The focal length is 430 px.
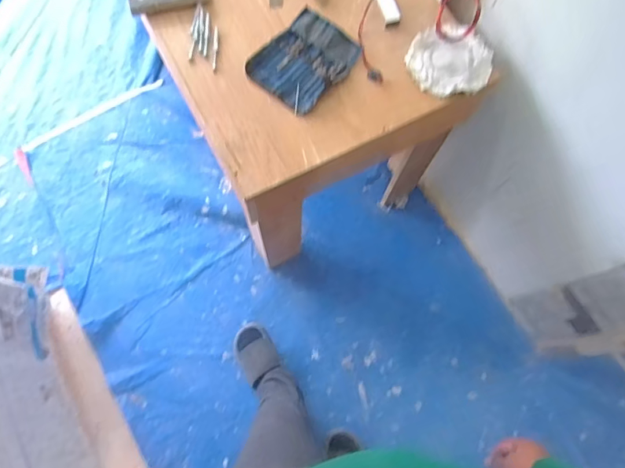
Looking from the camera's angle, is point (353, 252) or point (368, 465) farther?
point (353, 252)

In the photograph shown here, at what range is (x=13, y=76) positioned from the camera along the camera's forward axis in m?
1.591

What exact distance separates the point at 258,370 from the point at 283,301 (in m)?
0.231

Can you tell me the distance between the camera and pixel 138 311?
133.8 cm

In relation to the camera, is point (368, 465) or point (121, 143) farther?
point (121, 143)

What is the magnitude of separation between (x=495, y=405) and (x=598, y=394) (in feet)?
1.029

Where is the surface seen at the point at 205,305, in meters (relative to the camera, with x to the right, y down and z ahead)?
(-0.343, 0.228, 1.362)

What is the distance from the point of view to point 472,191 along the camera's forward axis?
1.304m

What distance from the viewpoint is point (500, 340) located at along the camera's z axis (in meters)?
1.353

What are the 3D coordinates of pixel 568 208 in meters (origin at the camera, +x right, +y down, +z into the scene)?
(0.587, -0.058, 1.008)

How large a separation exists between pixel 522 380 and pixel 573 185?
0.667 meters

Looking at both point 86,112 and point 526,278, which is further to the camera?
point 86,112

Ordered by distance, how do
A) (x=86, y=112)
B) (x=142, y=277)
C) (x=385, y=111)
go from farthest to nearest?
(x=86, y=112) > (x=142, y=277) > (x=385, y=111)

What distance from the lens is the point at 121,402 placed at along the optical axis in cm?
125.4

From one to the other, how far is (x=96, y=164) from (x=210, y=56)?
80.7cm

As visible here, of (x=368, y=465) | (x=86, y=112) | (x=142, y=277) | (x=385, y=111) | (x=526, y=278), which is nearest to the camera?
(x=368, y=465)

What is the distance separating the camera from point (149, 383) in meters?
1.280

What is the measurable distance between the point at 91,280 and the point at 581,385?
1.553m

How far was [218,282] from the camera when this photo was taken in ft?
4.564

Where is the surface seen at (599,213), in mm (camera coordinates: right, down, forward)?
(606, -44, 931)

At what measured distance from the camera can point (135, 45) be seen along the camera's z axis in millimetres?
1631

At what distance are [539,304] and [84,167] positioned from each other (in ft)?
5.006

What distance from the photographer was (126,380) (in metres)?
1.268
